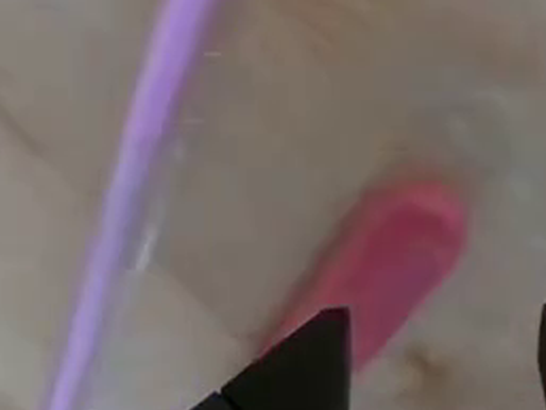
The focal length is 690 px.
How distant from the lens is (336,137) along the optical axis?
0.123 m

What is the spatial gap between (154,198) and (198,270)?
1.7 cm

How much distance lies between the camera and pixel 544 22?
111 millimetres

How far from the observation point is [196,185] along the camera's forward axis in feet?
0.424

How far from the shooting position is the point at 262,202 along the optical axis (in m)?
0.130

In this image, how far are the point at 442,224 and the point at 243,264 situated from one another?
3.9 cm

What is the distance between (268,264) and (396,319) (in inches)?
1.13

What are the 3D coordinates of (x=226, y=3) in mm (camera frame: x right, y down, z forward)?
(-7, -33, 114)

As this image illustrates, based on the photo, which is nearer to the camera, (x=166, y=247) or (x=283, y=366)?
(x=283, y=366)

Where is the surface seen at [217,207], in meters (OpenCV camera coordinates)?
(-0.010, 0.000, 0.131)

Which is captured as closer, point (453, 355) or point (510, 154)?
point (510, 154)

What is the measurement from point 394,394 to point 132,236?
0.211 feet

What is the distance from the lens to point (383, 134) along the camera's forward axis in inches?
4.79

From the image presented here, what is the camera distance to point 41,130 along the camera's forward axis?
127 millimetres

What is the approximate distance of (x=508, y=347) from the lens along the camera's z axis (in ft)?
0.458

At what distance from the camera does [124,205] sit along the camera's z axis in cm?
13.2

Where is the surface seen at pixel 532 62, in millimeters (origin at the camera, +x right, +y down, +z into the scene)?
(45, -25, 114)

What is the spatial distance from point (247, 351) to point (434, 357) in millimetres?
39

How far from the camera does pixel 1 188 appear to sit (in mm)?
133

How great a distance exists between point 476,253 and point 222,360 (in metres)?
0.057

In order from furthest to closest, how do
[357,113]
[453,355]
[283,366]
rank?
1. [453,355]
2. [357,113]
3. [283,366]

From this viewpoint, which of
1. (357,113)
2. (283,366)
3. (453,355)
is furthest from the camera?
(453,355)
